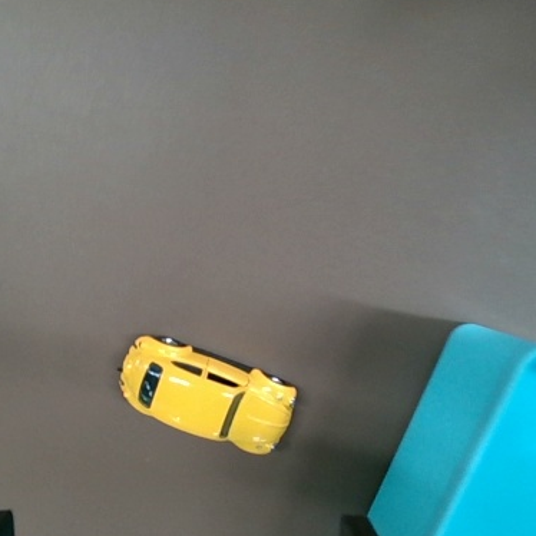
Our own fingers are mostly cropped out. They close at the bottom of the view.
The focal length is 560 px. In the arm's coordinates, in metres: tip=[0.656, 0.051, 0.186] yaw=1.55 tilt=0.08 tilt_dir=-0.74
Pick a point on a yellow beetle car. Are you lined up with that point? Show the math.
Yellow beetle car: pixel (207, 394)
Spot straight below the gripper: (210, 380)
Gap right in the image ≈ -0.003 m
Gap up in the image ≈ -0.008 m
Image right, in the arm's axes = (cos(yaw), sin(yaw)) = (cos(1.55), sin(1.55)) = (0.021, 1.000)
Image up, in the arm's axes = (-sin(yaw), cos(yaw)) = (-1.000, 0.021)
Move = gap right · image right + gap up · image up = -0.003 · (0.021, 1.000) + (-0.008) · (-1.000, 0.021) = (0.008, -0.003) m
Goal = tip + move = (0.656, 0.051) + (0.008, -0.003) = (0.664, 0.048) m
Distance to move = √(0.008² + (-0.003)²) = 0.009 m
Lined up (within 0.02 m)? 0.009 < 0.02, so yes
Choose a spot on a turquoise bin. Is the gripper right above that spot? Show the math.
Turquoise bin: pixel (525, 498)
Spot straight below the gripper: (210, 380)
Gap right in the image ≈ 0.200 m
Gap up in the image ≈ -0.087 m
Image right, in the arm's axes = (cos(yaw), sin(yaw)) = (cos(1.55), sin(1.55)) = (0.021, 1.000)
Image up, in the arm's axes = (-sin(yaw), cos(yaw)) = (-1.000, 0.021)
Move = gap right · image right + gap up · image up = 0.200 · (0.021, 1.000) + (-0.087) · (-1.000, 0.021) = (0.091, 0.198) m
Goal = tip + move = (0.656, 0.051) + (0.091, 0.198) = (0.747, 0.249) m
Distance to move = √(0.091² + 0.198²) = 0.218 m
Lined up (within 0.02 m)? 0.218 ≥ 0.02, so no
